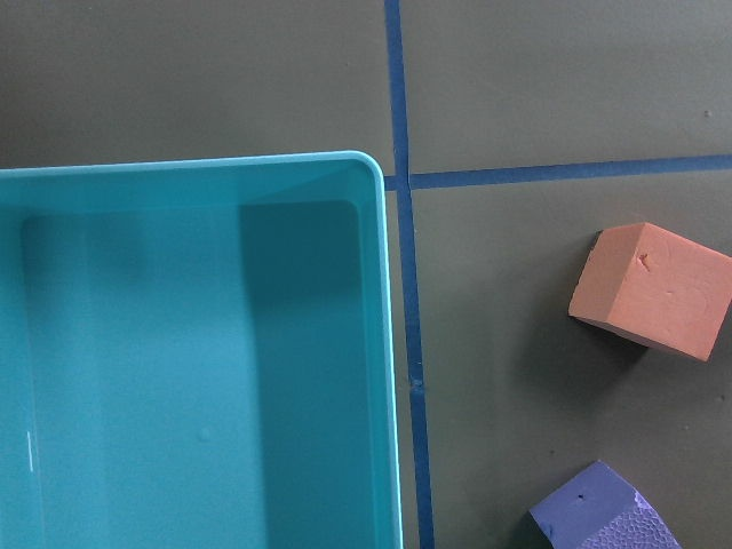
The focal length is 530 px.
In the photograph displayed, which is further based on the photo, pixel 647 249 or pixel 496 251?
pixel 496 251

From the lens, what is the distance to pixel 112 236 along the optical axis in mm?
349

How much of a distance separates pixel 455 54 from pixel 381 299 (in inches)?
7.55

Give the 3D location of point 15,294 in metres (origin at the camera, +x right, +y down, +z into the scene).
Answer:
(-0.226, 0.011, 0.342)

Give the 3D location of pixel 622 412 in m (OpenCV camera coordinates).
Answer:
(0.175, 0.092, 0.363)

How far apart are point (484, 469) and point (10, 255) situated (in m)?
0.34

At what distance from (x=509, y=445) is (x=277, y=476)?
0.16m

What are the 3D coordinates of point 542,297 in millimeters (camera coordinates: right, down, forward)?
(119, 14, 359)

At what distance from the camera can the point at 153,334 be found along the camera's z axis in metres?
0.35

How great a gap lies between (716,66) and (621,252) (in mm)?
158

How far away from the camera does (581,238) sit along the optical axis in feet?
1.18

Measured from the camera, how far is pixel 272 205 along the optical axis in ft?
1.15

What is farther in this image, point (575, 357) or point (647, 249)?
point (575, 357)

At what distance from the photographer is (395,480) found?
0.26 meters

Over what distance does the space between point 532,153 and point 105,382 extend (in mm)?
321

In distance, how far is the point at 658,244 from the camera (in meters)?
0.30

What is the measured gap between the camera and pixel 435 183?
13.97 inches

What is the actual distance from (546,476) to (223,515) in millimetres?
220

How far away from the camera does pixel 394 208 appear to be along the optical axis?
0.36 meters

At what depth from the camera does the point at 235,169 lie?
256mm
